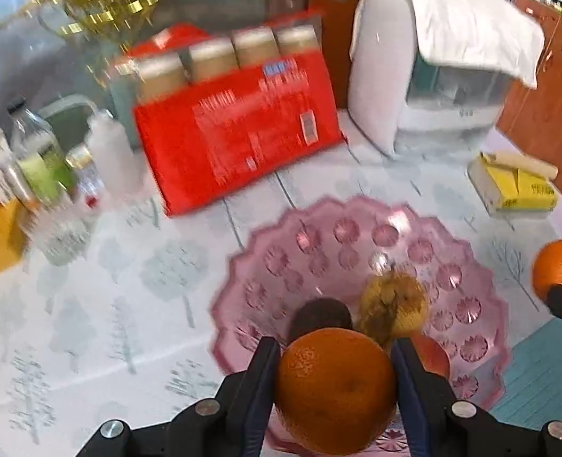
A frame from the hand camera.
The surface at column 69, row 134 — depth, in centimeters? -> I'd say 43.6 centimeters.
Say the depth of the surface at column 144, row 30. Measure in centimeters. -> I'd estimate 41.9 centimeters.
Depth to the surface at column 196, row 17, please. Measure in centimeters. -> About 44.0 centimeters.
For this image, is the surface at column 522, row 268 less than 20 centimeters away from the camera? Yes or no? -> No.
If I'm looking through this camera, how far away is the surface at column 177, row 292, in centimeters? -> It's 36.2 centimeters away.
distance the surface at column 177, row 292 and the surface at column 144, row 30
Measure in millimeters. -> roughly 402 millimeters
